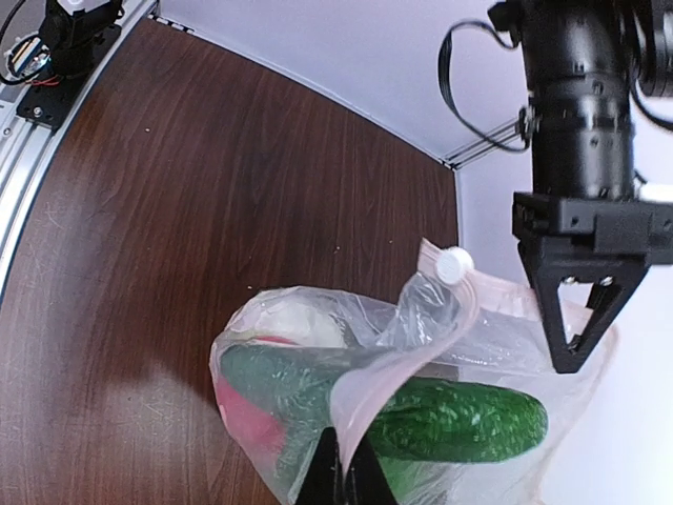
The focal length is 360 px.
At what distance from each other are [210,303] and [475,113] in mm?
620

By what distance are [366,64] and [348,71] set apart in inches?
1.42

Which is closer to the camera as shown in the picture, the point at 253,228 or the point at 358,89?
the point at 253,228

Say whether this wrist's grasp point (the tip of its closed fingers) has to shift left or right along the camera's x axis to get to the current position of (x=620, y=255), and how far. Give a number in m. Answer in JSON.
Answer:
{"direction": "right", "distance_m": 0.126}

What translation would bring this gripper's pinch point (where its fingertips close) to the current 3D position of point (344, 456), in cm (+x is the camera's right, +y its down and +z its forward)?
(-0.1, -0.6, -1.7)

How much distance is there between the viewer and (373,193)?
602 millimetres

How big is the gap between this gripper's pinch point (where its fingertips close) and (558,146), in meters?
0.143

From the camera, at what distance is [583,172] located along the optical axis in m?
0.126

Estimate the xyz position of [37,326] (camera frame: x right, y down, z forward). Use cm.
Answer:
(-31.9, 8.0, 27.3)

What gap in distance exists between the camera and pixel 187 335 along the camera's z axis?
0.372 metres

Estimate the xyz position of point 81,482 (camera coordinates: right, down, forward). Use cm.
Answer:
(-27.6, 24.6, 25.1)

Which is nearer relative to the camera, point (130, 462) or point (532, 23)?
point (532, 23)

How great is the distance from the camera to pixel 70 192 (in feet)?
1.066

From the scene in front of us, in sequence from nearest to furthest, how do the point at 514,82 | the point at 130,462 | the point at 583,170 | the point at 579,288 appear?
1. the point at 583,170
2. the point at 130,462
3. the point at 579,288
4. the point at 514,82

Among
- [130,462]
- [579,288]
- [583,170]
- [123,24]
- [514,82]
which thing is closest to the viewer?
[583,170]

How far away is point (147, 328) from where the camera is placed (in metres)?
0.347

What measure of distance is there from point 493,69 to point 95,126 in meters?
0.648

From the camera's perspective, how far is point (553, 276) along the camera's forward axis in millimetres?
142

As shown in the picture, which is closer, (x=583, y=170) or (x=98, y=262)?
(x=583, y=170)

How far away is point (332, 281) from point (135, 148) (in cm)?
32.4

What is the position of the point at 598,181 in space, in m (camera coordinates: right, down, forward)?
(0.110, -0.029, 0.123)

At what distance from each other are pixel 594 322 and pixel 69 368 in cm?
44.5

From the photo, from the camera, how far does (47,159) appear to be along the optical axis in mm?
312

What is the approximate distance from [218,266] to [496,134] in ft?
2.087

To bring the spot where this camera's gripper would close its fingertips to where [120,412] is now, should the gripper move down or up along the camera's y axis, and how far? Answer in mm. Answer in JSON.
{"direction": "down", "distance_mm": 119}

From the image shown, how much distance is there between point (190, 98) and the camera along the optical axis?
44.4 cm

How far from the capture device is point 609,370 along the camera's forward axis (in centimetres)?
41.3
